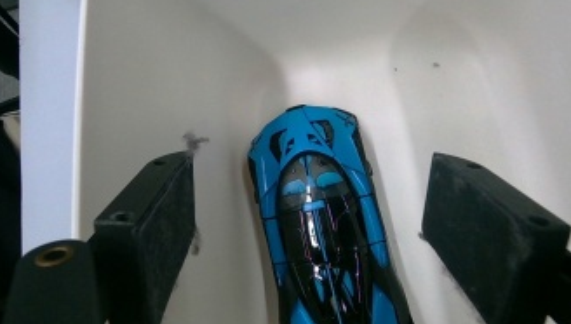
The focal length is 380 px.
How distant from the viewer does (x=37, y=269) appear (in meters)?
0.060

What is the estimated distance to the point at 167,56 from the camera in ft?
0.507

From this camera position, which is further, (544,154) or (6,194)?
(6,194)

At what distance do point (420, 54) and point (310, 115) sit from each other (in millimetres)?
85

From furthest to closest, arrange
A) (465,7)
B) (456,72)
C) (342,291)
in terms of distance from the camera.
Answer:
(456,72)
(465,7)
(342,291)

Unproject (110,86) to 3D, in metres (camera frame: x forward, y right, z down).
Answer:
(0.119, -0.056, -0.024)

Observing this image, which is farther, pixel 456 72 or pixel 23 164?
pixel 23 164

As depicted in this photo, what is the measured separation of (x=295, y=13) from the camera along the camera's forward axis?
0.202m

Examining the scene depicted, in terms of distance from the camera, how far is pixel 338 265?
0.194 m

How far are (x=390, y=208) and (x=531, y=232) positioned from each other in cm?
16.5

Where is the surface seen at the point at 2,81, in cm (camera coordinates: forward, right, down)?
(113.9, -88.6, -25.4)

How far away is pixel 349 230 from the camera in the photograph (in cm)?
19.7

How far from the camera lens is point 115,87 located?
122 mm

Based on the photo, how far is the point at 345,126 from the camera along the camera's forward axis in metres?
0.216

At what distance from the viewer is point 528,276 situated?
0.228ft

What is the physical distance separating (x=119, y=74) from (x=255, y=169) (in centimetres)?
11.0

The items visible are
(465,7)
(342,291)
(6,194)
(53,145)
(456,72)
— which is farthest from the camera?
(6,194)

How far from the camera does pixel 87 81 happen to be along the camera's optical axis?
10.9 cm

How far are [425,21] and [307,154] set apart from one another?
4.32 inches

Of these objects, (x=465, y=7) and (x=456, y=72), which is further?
(x=456, y=72)

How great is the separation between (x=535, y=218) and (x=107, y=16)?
128 mm

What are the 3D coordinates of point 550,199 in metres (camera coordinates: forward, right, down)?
(0.211, 0.145, 0.020)

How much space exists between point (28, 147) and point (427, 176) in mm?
286
